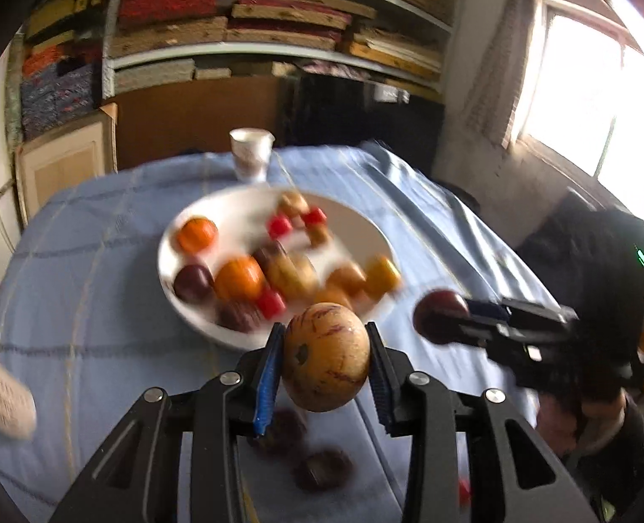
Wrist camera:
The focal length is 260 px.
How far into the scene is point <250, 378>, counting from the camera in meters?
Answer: Depth: 0.078 metres.
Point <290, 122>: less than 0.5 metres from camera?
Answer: no
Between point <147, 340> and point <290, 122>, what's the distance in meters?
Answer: About 1.198 metres, straight-line.
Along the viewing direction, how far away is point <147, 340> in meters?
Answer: About 0.191 metres from the camera.
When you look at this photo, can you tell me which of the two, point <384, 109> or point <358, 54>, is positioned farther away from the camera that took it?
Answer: Probably point <384, 109>.
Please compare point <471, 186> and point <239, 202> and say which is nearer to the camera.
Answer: Point <239, 202> is closer to the camera.
